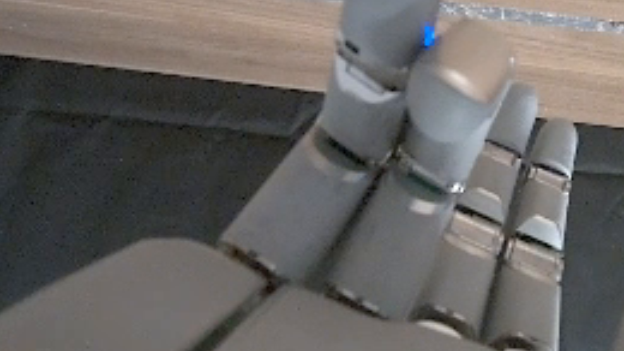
**Question:** Let me know the depth of the spot at pixel 6,174. (Unit: millimetres) Use a full sentence.
**Answer:** The spot at pixel 6,174 sits 708 millimetres from the camera.

**Question:** Check whether the spot at pixel 618,193 lies at a greater depth than the spot at pixel 174,222. Write 1 for yes and 0 for no.
**Answer:** 0

**Question:** whether the spot at pixel 224,8 is farther from the viewer than the spot at pixel 54,224
Write 1 for yes and 0 for no.
**Answer:** 0

